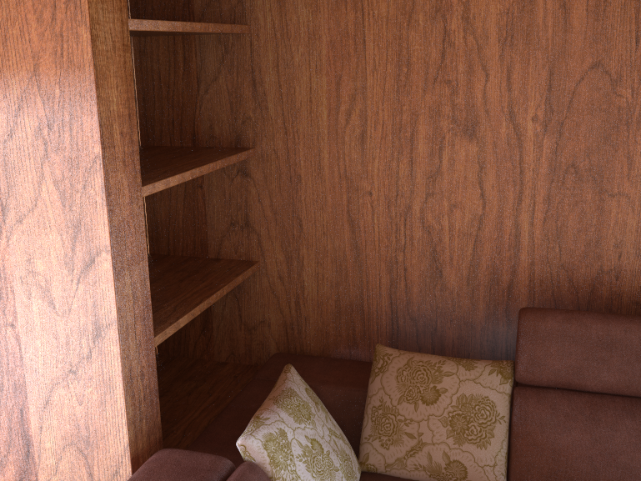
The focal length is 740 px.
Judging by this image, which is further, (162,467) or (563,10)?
(563,10)

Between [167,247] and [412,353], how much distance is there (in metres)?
0.95

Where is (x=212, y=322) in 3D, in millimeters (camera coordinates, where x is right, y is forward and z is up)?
(-375, 2576, -285)

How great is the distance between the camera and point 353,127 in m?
2.25

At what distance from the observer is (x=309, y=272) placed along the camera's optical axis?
2418 mm

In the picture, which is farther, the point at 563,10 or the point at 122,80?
the point at 563,10

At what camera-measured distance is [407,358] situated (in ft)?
6.93

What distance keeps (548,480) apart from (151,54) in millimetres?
1741

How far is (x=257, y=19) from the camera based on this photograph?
226cm

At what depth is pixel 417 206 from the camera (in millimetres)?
2253

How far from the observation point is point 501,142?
2.13 m

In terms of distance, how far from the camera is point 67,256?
166cm

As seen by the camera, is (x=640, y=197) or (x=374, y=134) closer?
(x=640, y=197)

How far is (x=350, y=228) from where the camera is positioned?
234 cm

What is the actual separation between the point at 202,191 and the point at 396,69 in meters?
0.76

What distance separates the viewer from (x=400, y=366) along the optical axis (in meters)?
2.10

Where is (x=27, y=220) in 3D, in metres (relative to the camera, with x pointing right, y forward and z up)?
(-0.66, 1.67, 0.05)

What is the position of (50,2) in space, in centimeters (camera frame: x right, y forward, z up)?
(-56, 151, 49)

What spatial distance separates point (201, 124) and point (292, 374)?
0.90 m

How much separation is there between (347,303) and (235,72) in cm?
82

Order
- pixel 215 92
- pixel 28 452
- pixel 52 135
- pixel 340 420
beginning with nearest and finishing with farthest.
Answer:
pixel 52 135
pixel 28 452
pixel 340 420
pixel 215 92

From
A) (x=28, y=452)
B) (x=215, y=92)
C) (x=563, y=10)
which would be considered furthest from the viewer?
(x=215, y=92)

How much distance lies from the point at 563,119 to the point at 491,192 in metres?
0.29
